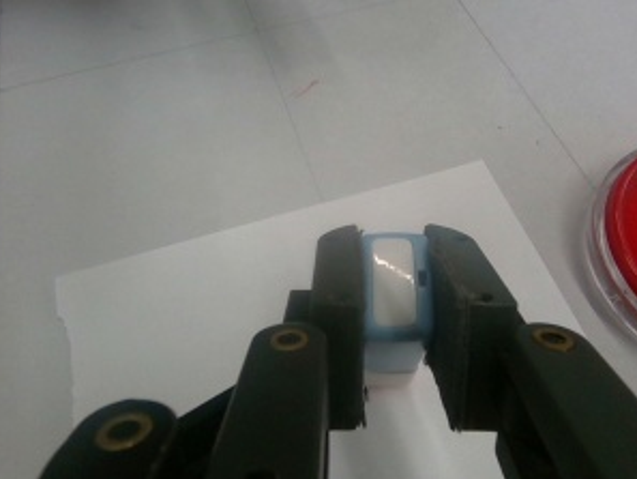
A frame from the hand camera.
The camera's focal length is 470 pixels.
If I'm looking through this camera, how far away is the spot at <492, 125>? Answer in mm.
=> 172 mm
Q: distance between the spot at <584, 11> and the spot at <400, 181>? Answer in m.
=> 0.128 m
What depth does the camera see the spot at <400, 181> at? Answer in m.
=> 0.162 m
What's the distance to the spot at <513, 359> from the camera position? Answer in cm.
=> 6.8 cm
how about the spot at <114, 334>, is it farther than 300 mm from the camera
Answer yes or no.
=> no
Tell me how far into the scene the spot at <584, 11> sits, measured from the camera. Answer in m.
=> 0.200 m
